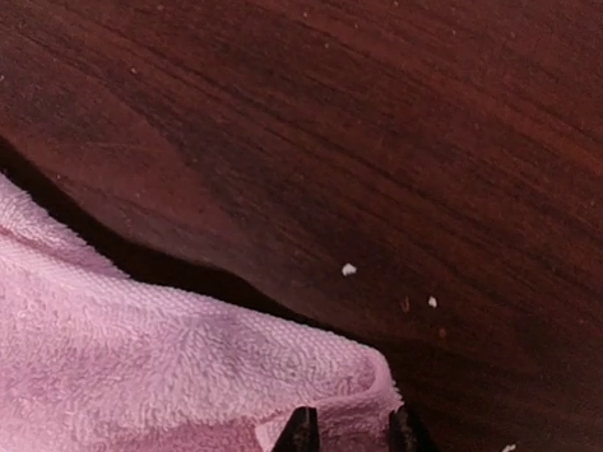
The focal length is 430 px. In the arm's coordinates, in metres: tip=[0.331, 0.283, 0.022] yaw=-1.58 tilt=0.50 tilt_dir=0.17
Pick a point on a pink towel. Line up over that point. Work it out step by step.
Pink towel: pixel (114, 386)
Going straight down, the gripper lands at: (358, 411)
Gap right in the image ≈ -0.063 m
Gap up in the image ≈ 0.004 m
Image right, in the arm's axes = (cos(yaw), sin(yaw)) = (cos(-1.58), sin(-1.58)) = (-0.009, -1.000)
Image up, in the arm's axes = (-sin(yaw), cos(yaw)) = (1.000, -0.009)
Move = gap right × image right + gap up × image up = -0.063 × (-0.009, -1.000) + 0.004 × (1.000, -0.009) = (0.005, 0.063) m
New position = tip + move = (0.331, 0.283) + (0.005, 0.063) = (0.336, 0.346) m
Length of the move = √(0.005² + 0.063²) = 0.063 m
Lined up already (within 0.02 m)? 0.063 ≥ 0.02, so no
